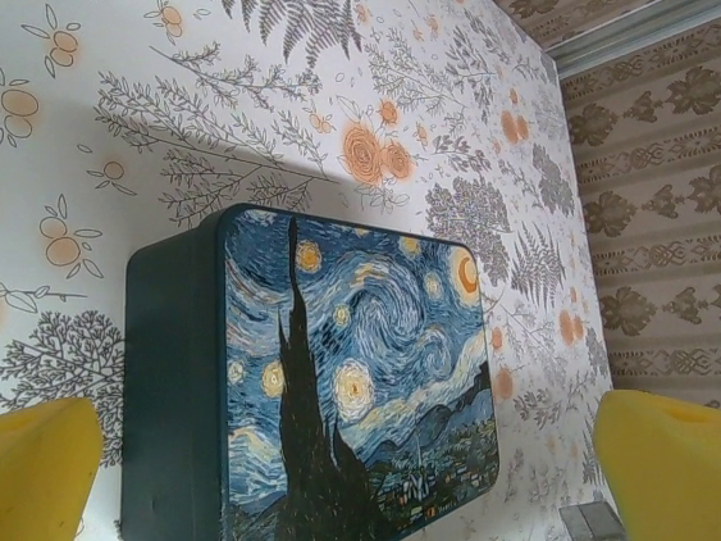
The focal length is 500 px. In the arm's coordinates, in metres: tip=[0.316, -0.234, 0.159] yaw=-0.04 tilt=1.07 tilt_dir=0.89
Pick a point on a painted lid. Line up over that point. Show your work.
Painted lid: pixel (346, 387)
Where the gripper would land: (64, 413)
Offset right in the image ≈ 0.075 m
Offset up in the image ≈ 0.009 m
Image right, in the arm's axes = (cos(yaw), sin(yaw)) = (cos(-0.04), sin(-0.04)) = (0.999, -0.040)
Image up, in the arm's axes = (-sin(yaw), cos(yaw)) = (0.040, 0.999)
Move = offset right × image right + offset up × image up = 0.075 × (0.999, -0.040) + 0.009 × (0.040, 0.999) = (0.075, 0.006) m
Target = tip + move = (0.316, -0.234) + (0.075, 0.006) = (0.391, -0.228) m
Length of the move = √(0.075² + 0.006²) = 0.075 m
Lined up already (within 0.02 m)? 0.075 ≥ 0.02, so no
